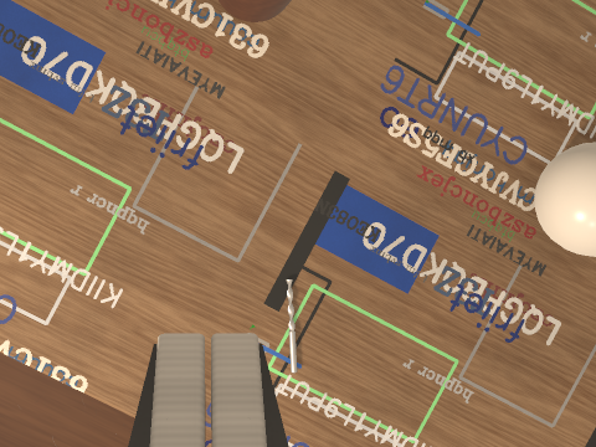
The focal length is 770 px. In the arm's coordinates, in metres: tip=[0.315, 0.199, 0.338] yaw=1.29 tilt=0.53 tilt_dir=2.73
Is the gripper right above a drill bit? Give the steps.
Drill bit: pixel (292, 329)
Going straight down, the gripper lands at: (169, 237)
Gap right in the picture ≈ 0.063 m
Gap up in the picture ≈ -0.048 m
Picture right, in the arm's axes = (cos(yaw), sin(yaw)) = (cos(1.29), sin(1.29)) = (0.277, 0.961)
Picture up, in the arm's axes = (-sin(yaw), cos(yaw)) = (-0.961, 0.277)
Move = gap right × picture right + gap up × picture up = 0.063 × (0.277, 0.961) + (-0.048) × (-0.961, 0.277) = (0.064, 0.047) m
New position = tip + move = (0.315, 0.199) + (0.064, 0.047) = (0.379, 0.246) m
Length of the move = √(0.064² + 0.047²) = 0.079 m
Lined up (within 0.02 m)? 0.079 ≥ 0.02, so no
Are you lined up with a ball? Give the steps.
Ball: pixel (581, 199)
Going straight down, the gripper lands at: (169, 237)
Gap right in the picture ≈ 0.191 m
Gap up in the picture ≈ 0.021 m
Picture right, in the arm's axes = (cos(yaw), sin(yaw)) = (cos(1.29), sin(1.29)) = (0.277, 0.961)
Picture up, in the arm's axes = (-sin(yaw), cos(yaw)) = (-0.961, 0.277)
Move = gap right × picture right + gap up × picture up = 0.191 × (0.277, 0.961) + 0.021 × (-0.961, 0.277) = (0.033, 0.189) m
New position = tip + move = (0.315, 0.199) + (0.033, 0.189) = (0.348, 0.388) m
Length of the move = √(0.033² + 0.189²) = 0.192 m
Lined up (within 0.02 m)? 0.192 ≥ 0.02, so no
